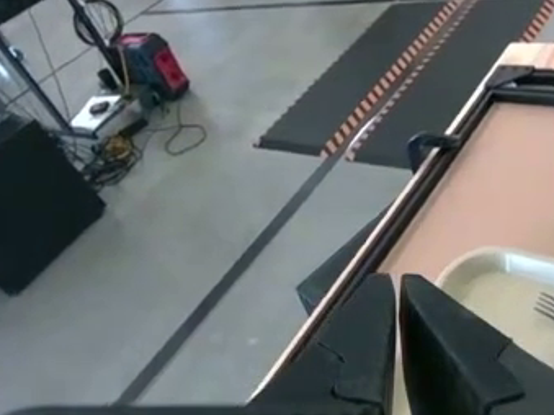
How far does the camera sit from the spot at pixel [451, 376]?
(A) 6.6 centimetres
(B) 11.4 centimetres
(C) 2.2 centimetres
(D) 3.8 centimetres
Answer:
A
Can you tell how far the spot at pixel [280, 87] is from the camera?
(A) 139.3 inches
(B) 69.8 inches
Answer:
A
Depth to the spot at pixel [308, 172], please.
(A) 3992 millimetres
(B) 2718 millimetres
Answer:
B
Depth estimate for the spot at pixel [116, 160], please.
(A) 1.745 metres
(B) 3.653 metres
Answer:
B
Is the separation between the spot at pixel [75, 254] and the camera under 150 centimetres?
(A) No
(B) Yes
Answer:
A
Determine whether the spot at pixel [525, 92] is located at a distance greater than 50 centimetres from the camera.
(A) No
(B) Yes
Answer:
B
